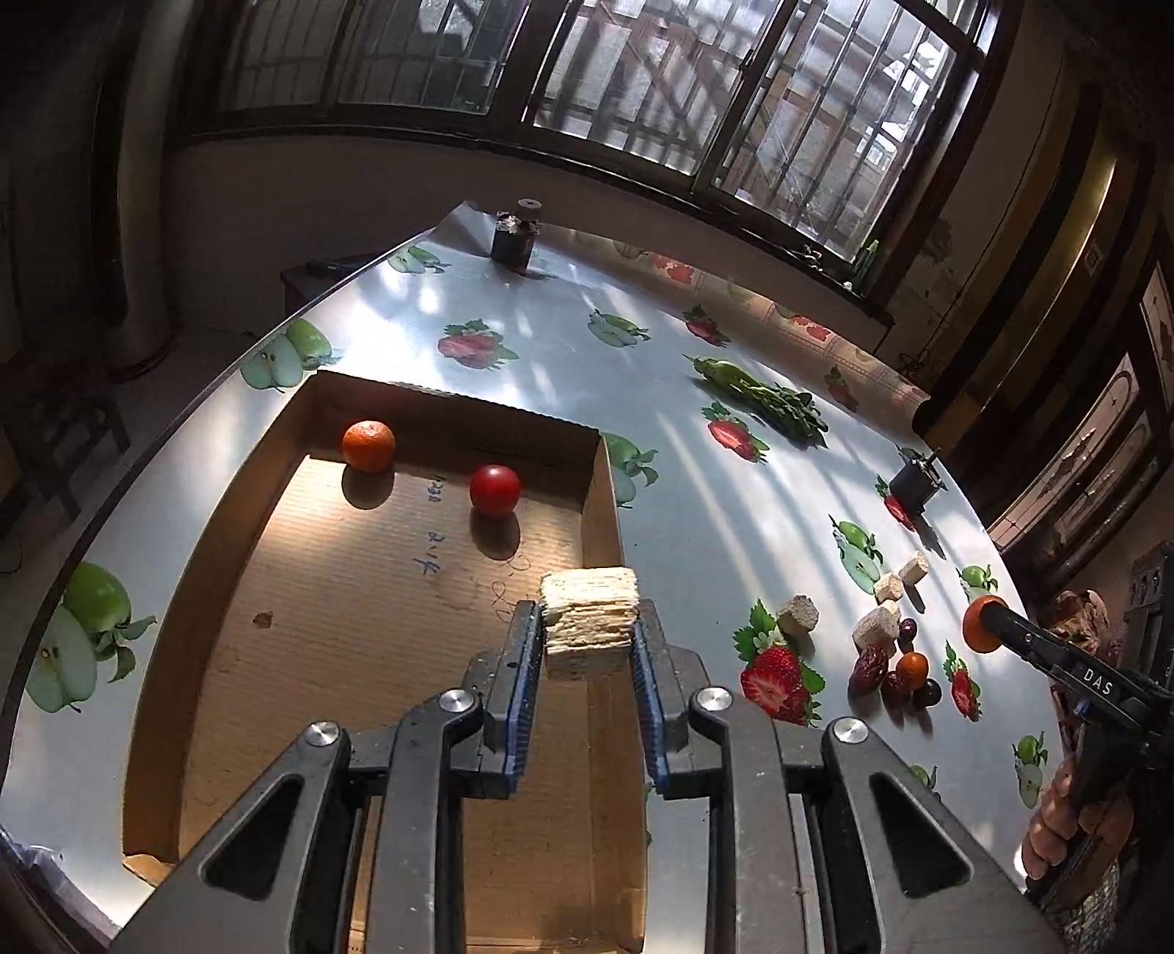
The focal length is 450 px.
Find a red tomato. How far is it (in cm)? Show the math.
Position in the image: (495, 488)
Edge pixels: (495, 464), (495, 517)
Size in the image = 517 - 464 = 53 px
Actual size ≈ 3.0 cm
Distance = focal length * actual size / size in the image = 450 * 3.0 / 53 = 25.5 cm
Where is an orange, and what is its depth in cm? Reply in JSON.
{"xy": [368, 442], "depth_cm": 23.8}
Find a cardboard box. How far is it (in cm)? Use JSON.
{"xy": [340, 594], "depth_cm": 19.7}
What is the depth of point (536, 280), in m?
0.54
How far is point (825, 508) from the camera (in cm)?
40.3
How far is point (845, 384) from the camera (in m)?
0.66
